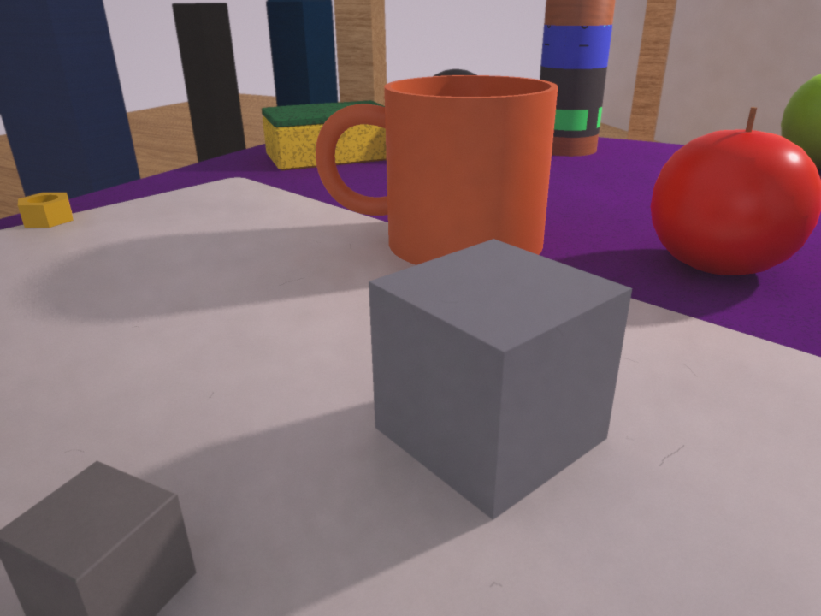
Q: Can you tell if the block seen at (495,367) is closer to the camera than the mug seen at (454,162)?
A: yes
Q: distance camera the spot at (455,72)
Use millimeters. Roughly is fine. Write numbers in words.
A: four hundred seventy-five millimetres
Q: Could you work out the distance between the mug seen at (454,162) and the sponge seen at (304,128), in millimeters? Roughly is fine. Write numbers in words.
A: two hundred twenty-six millimetres
Q: How much further from the lens than the spot at (755,542) is the nut seen at (45,210), in millimeters? Roughly is fine. Write numbers in words.
A: two hundred six millimetres
Q: How much greater is the camera distance to the sponge seen at (304,128) than to the spot at (628,299), in millimeters? Roughly is fine. Write numbers in words.
A: three hundred one millimetres
Q: Which one's nearer, the spot at (616,50) or the spot at (547,576)?
A: the spot at (547,576)
Q: From this vantage point, how far off is the spot at (361,332), in millimeters? Roughly is fine. Write numbers in words.
A: two hundred forty-three millimetres
Q: what is distance of the spot at (756,86) to the camera
Use millimeters. Roughly is fine. Write numbers in words.
A: three thousand fifty-three millimetres
